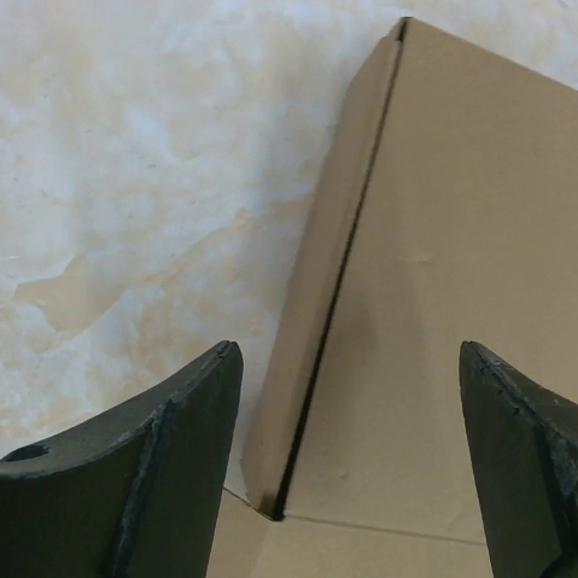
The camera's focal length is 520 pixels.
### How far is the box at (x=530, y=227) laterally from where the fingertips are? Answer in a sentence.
Relative to the jaws, the side-to-side position of the box is 69 millimeters to the right.

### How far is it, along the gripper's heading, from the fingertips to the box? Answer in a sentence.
Counting only the direction the gripper points, the box is ahead of the jaw tips by 64 millimeters.

